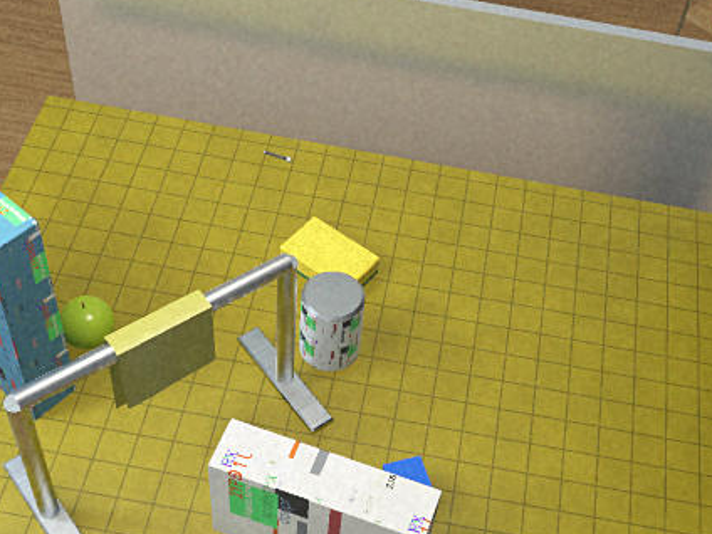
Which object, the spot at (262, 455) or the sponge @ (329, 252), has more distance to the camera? The sponge @ (329, 252).
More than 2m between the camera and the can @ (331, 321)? No.
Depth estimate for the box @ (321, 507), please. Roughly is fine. 1.1m.
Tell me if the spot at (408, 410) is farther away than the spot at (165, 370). Yes.
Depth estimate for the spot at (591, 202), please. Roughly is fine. 1.6m.
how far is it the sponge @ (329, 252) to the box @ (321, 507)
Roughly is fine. 0.4m.
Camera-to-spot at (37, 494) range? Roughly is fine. 1.2m.
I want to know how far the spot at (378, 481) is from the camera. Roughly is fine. 1.2m.
